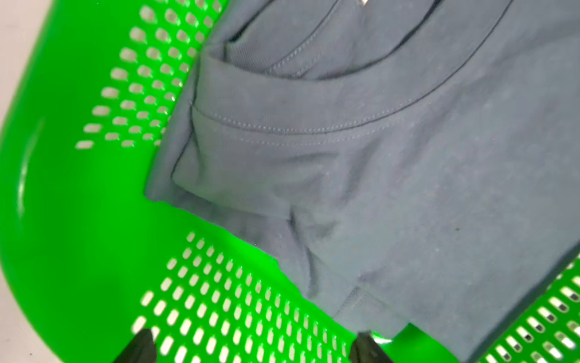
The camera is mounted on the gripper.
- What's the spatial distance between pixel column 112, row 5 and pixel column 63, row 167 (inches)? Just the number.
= 2.2
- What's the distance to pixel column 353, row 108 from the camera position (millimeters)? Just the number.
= 150
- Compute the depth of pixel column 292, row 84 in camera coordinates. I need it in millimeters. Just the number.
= 145
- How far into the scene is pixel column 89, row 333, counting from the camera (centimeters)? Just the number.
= 11.2
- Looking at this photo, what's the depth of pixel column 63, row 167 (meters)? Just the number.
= 0.101
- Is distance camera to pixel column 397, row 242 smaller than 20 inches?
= Yes.
